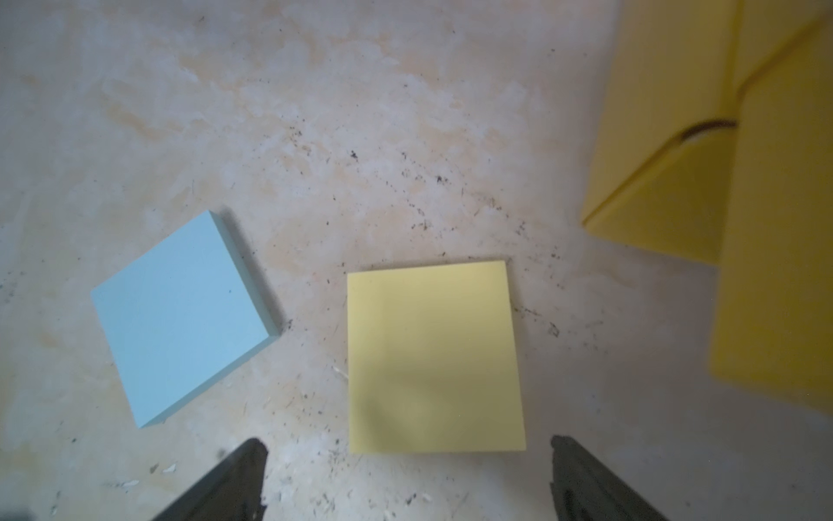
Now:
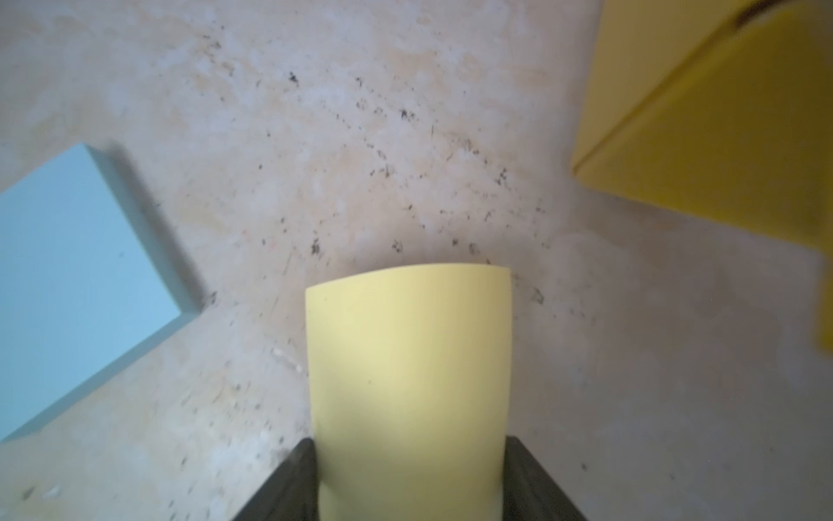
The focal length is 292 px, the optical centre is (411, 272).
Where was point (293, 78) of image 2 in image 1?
[354, 155]
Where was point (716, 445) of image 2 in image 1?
[733, 478]
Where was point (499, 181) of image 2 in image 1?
[518, 232]
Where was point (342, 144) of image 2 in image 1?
[390, 204]
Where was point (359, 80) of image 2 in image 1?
[404, 154]
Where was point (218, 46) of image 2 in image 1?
[299, 134]
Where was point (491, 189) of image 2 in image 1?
[512, 238]
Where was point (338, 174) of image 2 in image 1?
[386, 227]
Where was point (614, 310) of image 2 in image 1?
[625, 345]
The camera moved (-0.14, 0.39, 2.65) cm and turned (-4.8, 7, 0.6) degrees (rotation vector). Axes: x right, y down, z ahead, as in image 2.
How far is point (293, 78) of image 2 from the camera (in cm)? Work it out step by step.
Match in image 1: (354, 155)
Lens distortion: small, but non-square pixels can throw off triangulation
Estimated depth ≈ 12.3 cm
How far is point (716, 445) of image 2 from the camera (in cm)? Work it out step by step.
Match in image 1: (733, 478)
Lens distortion: small, but non-square pixels can throw off triangulation
Estimated depth ≈ 10.8 cm
